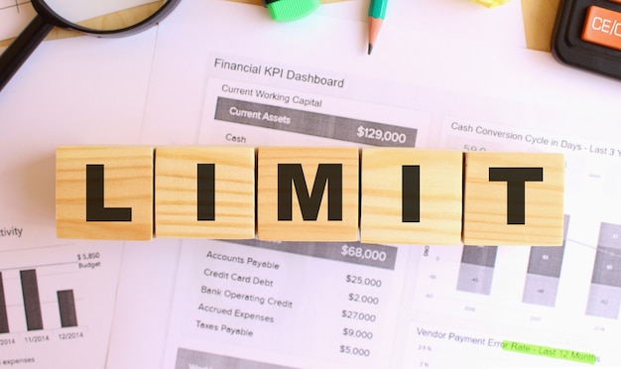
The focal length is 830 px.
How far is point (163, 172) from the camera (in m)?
0.249
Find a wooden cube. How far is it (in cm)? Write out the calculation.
Pixel: (411, 196)
Opposite edges: (361, 188), (460, 203)
Span in the image = √((460 − 361)² + (203 − 188)²) = 100 px
Physical span ≈ 3.0 cm
Distance = focal length × physical span ÷ span in the image = 830 × 3.0 ÷ 100 = 24.9 cm
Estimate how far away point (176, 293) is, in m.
0.267
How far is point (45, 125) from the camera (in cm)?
26.2
